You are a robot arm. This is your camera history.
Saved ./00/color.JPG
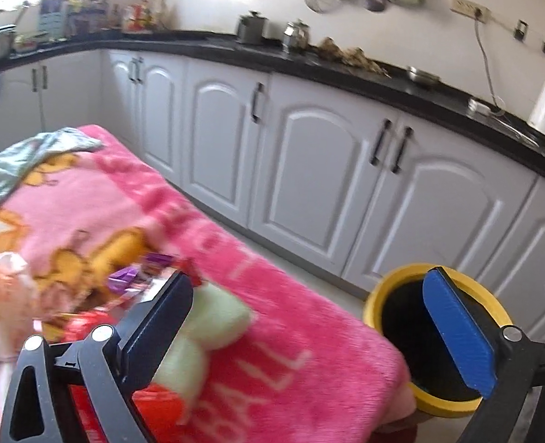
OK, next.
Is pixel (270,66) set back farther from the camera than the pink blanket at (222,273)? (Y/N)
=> Y
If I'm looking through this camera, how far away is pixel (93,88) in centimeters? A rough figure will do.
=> 129 centimeters
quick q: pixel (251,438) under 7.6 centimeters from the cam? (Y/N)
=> N
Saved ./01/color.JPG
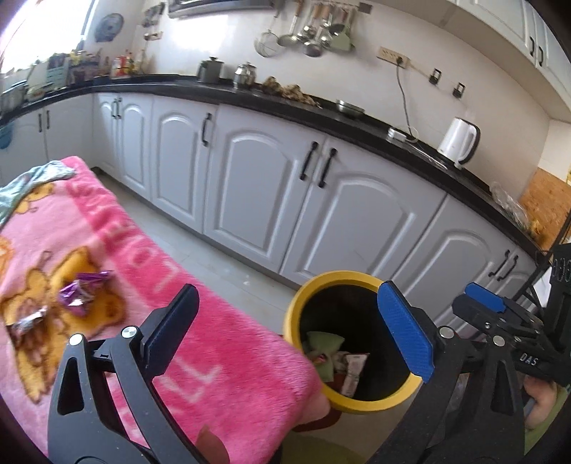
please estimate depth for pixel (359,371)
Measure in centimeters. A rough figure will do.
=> 38 centimeters
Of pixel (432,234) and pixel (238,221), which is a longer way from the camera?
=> pixel (238,221)
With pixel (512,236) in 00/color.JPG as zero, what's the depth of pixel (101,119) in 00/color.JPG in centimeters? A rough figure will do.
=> 90 centimeters
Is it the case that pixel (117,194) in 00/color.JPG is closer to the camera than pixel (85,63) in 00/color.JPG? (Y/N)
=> Y
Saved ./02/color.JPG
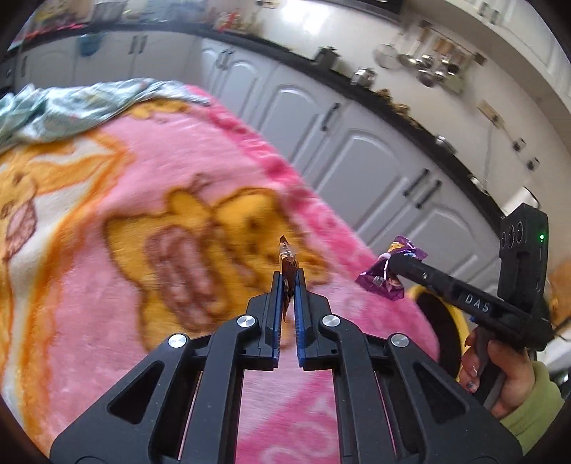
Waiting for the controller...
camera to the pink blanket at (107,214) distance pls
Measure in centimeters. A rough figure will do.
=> 15 centimeters
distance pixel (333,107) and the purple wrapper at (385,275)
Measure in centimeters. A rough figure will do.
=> 72 centimeters
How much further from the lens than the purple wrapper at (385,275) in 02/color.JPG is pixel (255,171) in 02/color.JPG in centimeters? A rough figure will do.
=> 11 centimeters
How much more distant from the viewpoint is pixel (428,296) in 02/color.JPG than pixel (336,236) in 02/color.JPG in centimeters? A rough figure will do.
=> 14 centimeters
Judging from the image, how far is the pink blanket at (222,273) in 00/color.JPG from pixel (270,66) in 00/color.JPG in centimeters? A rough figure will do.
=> 65 centimeters
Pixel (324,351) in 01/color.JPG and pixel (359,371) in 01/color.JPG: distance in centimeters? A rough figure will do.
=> 9 centimeters
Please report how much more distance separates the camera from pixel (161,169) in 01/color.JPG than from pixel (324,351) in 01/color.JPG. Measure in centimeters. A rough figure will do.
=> 47 centimeters
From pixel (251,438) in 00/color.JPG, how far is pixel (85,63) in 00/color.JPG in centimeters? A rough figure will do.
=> 178 centimeters
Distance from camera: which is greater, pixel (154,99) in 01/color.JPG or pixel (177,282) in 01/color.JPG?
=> pixel (154,99) in 01/color.JPG
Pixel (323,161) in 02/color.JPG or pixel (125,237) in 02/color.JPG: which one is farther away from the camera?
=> pixel (323,161) in 02/color.JPG
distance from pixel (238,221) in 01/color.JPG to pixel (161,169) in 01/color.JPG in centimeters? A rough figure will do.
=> 48 centimeters
